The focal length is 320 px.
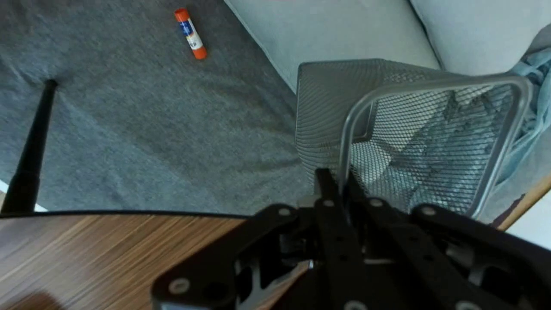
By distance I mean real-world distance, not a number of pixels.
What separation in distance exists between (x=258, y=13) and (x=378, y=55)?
0.840ft

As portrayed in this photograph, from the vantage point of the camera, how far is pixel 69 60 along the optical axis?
2.144ft

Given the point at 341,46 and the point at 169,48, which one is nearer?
the point at 341,46

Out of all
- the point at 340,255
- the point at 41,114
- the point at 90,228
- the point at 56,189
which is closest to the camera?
the point at 340,255

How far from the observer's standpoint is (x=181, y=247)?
332 mm

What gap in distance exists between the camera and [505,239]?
10.4 centimetres

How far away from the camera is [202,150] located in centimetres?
82.9

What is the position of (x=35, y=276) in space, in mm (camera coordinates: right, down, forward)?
(-230, 114, 300)

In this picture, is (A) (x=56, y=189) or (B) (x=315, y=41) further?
(A) (x=56, y=189)

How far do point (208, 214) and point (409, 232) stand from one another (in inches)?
10.19

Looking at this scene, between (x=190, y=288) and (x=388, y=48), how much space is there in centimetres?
67.3

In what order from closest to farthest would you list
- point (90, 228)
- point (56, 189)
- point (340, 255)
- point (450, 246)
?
1. point (340, 255)
2. point (450, 246)
3. point (90, 228)
4. point (56, 189)

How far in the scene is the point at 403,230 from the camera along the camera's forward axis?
0.102m

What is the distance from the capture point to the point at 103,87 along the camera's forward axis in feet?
2.261

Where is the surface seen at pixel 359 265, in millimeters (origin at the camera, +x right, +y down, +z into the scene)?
(22, 30, 86)

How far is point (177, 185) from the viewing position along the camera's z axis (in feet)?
2.779

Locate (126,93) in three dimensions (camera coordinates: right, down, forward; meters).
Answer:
(-0.339, -0.142, 0.708)

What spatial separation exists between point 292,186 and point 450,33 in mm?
540

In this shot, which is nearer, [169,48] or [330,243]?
[330,243]

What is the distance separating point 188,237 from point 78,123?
0.552 m

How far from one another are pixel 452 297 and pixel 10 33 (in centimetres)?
83.9

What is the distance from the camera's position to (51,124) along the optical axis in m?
0.705

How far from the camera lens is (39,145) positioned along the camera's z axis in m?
0.496
